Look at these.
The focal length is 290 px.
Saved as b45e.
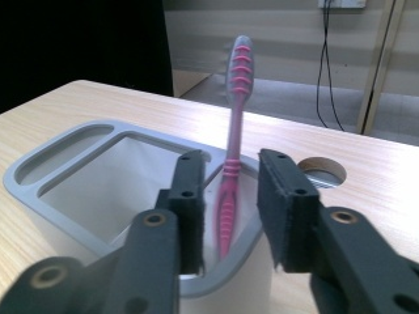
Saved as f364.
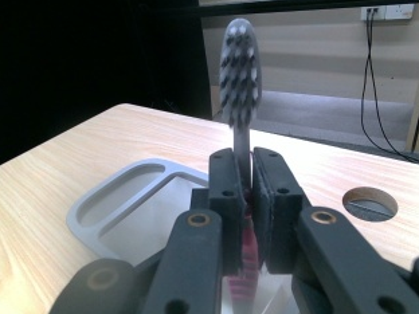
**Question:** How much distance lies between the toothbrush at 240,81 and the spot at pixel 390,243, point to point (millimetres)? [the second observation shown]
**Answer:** 235 mm

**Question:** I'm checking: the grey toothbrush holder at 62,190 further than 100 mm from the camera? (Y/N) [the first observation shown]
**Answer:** Y

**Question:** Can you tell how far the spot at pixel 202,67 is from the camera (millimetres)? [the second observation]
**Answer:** 1397 mm

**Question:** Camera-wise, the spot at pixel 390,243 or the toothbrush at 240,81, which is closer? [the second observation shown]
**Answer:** The toothbrush at 240,81

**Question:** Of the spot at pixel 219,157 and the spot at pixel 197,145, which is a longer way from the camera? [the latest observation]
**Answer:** The spot at pixel 197,145

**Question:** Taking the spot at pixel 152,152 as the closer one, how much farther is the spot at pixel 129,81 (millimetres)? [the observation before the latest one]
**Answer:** 1395 mm

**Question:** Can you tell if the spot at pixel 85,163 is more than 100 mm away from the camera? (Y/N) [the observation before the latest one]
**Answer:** Y

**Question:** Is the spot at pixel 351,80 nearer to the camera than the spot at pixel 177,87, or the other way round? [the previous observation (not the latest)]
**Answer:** The spot at pixel 351,80

